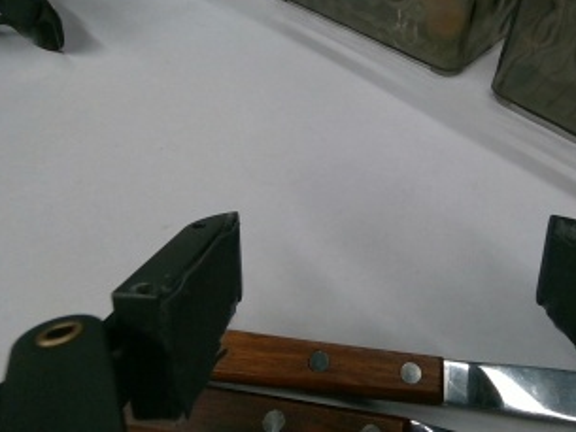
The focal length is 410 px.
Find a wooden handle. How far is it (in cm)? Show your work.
Position in the image: (274, 361)
Endpoints: (226, 355), (443, 383)
Apparent size = sqrt((443 - 226)**2 + (383 - 355)**2) = 219 px
Real size ~ 6.4 cm
Depth = focal length * real size / apparent size = 410 * 6.4 / 219 = 12.0 cm
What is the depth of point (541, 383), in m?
0.118
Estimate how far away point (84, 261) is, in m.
0.155
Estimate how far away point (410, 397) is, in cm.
11.7
